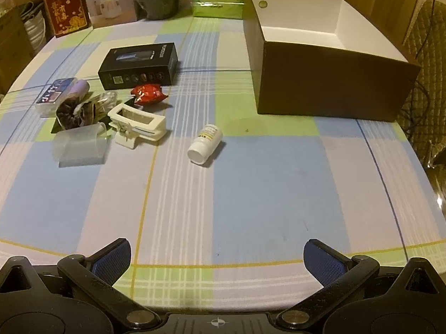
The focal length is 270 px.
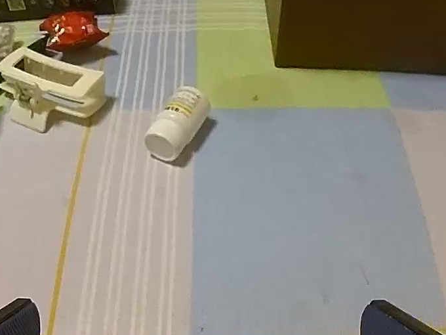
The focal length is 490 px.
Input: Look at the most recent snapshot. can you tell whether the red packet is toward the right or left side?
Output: left
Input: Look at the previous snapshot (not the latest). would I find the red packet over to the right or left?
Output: left
